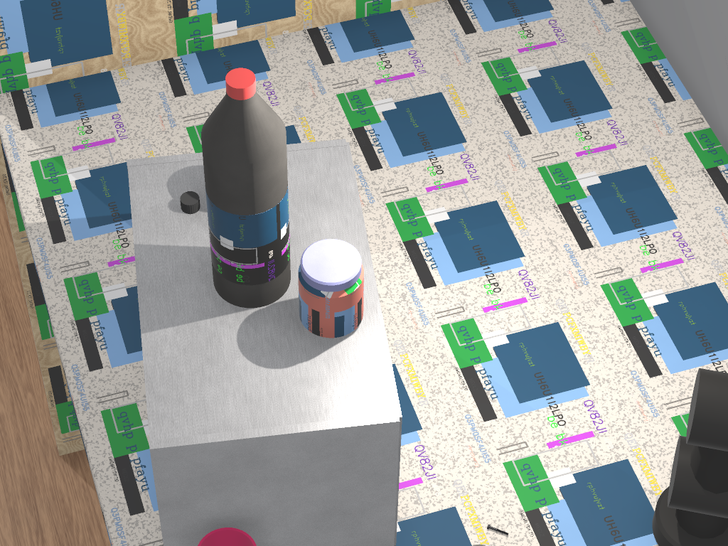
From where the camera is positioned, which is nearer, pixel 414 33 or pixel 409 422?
pixel 409 422

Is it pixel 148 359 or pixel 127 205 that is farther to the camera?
pixel 127 205

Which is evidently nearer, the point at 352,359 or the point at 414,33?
the point at 352,359

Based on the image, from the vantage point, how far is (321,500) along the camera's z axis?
1969mm

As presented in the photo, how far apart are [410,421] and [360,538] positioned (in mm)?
203

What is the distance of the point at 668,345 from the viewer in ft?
7.459

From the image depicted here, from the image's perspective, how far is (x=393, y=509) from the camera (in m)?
2.005

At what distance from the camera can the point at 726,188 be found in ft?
8.053

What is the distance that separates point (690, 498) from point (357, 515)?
1.231 feet

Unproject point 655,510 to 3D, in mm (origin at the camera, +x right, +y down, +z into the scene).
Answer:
(344, 280, 2075)

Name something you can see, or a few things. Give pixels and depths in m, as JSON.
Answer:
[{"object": "cap", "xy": [190, 202], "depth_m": 2.052}]

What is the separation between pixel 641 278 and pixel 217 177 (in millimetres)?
747

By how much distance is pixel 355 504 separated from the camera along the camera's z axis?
1985 mm

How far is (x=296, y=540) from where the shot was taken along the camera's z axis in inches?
79.77

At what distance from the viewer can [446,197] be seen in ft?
7.996

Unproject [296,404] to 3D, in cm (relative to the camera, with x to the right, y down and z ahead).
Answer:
(-7.2, 14.1, 188.6)

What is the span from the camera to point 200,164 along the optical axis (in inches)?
83.20

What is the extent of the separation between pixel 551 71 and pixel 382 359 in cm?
82.2
